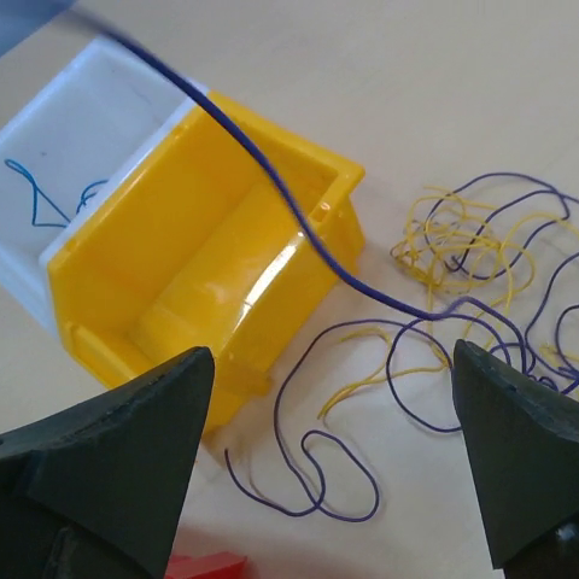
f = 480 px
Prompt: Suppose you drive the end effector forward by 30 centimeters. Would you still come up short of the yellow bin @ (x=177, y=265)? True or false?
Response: false

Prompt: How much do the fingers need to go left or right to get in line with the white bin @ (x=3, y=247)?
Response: left by 22.5 centimeters

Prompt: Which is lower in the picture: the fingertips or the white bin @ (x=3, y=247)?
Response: the fingertips

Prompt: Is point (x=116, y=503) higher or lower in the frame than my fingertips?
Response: lower

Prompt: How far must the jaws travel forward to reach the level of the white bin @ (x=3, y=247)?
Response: 14.6 centimeters

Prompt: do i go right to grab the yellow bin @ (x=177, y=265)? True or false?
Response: false

